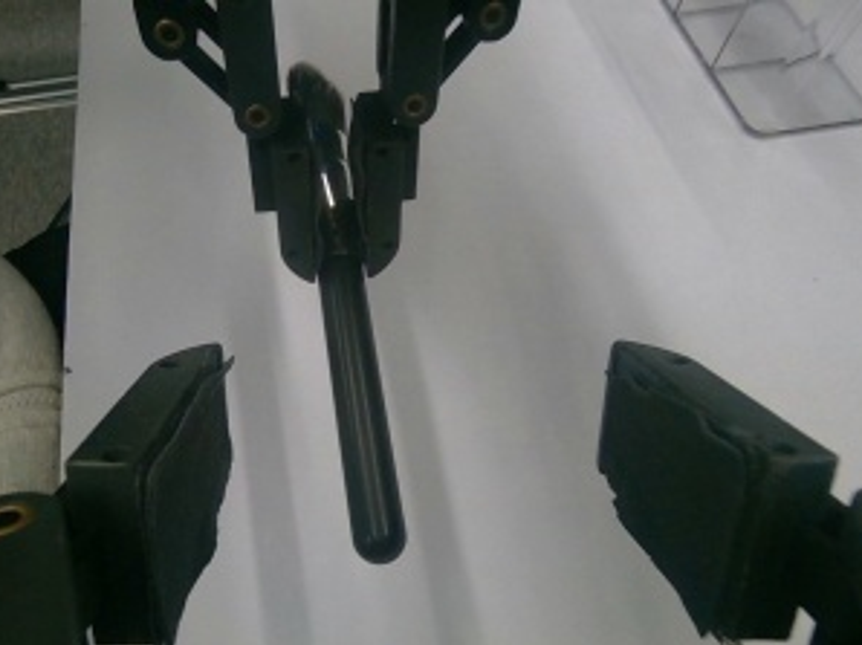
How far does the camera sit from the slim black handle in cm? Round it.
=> approximately 13 cm
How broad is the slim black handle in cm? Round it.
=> approximately 1 cm
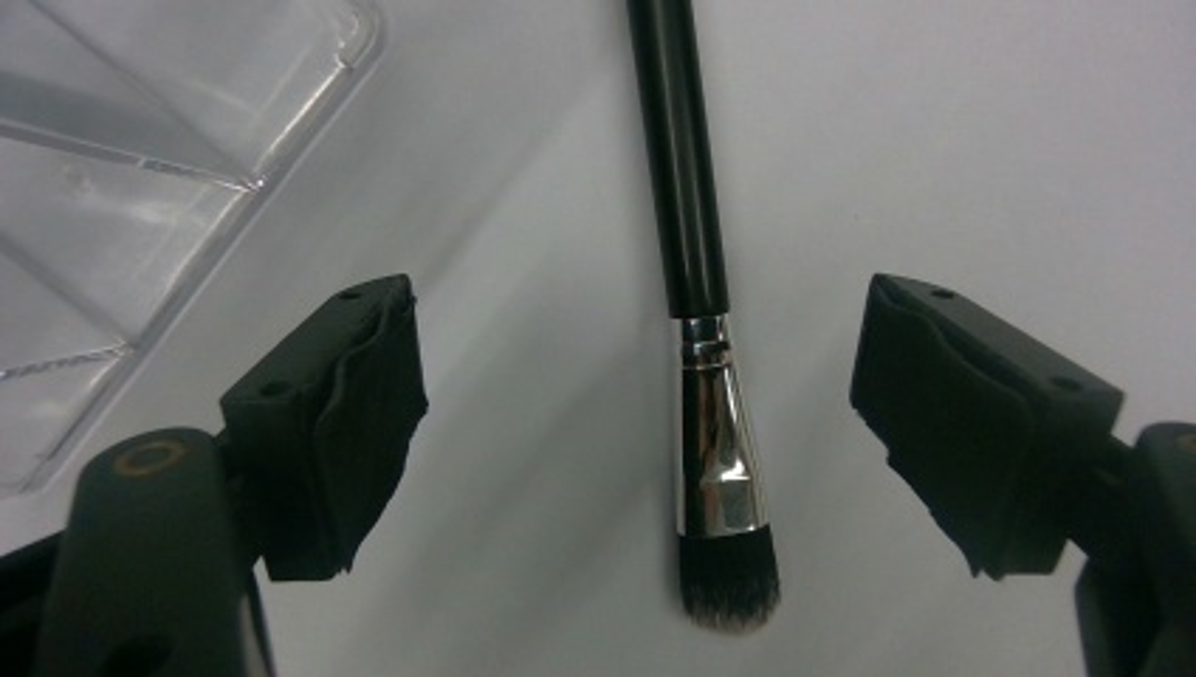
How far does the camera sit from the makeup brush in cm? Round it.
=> approximately 13 cm
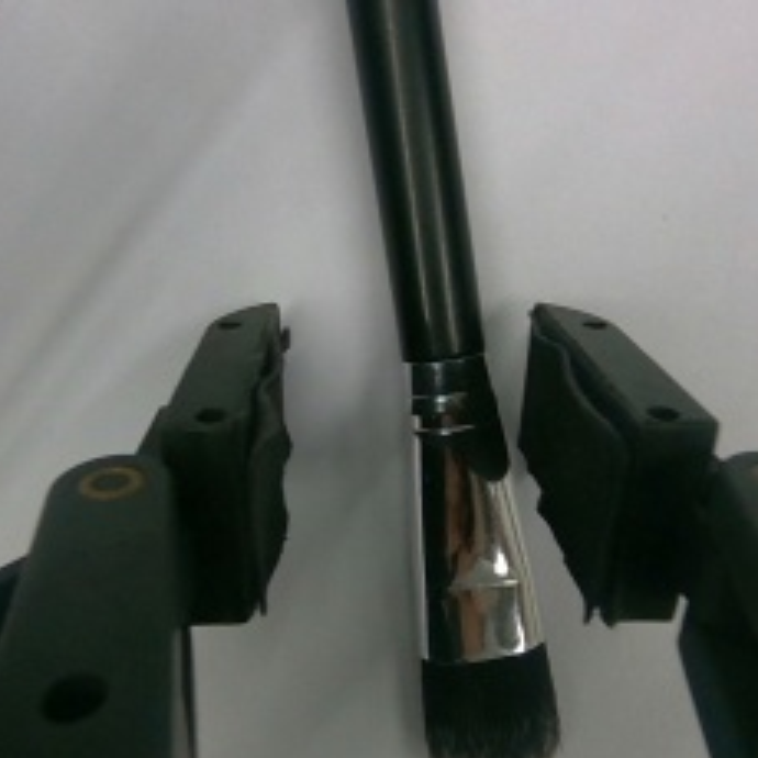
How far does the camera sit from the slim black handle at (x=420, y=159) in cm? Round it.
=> approximately 9 cm
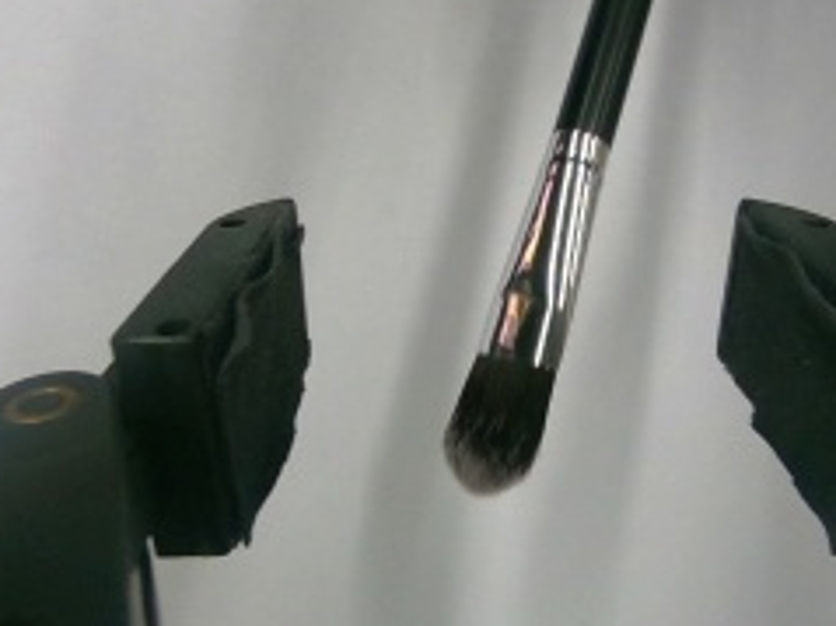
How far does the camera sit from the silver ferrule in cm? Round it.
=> approximately 13 cm
